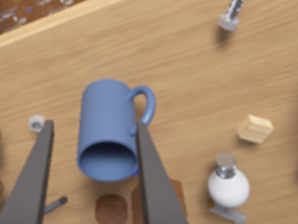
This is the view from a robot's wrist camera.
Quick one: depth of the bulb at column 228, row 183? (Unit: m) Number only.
0.521
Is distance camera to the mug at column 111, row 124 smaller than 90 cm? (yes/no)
Yes.
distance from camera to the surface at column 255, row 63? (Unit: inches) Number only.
17.6
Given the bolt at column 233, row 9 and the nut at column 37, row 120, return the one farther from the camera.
nut
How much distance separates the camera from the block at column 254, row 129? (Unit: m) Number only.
0.498
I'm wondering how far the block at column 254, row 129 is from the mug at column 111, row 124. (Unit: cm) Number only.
20.3
